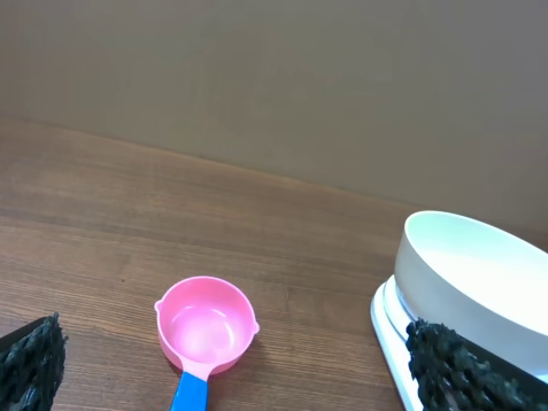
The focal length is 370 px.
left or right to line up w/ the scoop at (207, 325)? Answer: left
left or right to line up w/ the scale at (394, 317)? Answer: right
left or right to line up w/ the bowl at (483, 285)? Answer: right
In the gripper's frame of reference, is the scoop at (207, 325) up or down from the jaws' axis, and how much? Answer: Down 0.150m.
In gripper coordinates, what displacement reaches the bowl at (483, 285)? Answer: Right 0.243m; down 0.165m; forward 0.234m.
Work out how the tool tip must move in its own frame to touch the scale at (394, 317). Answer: Right 0.136m; down 0.165m; forward 0.188m.
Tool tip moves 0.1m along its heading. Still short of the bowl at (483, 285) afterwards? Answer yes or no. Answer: Yes.
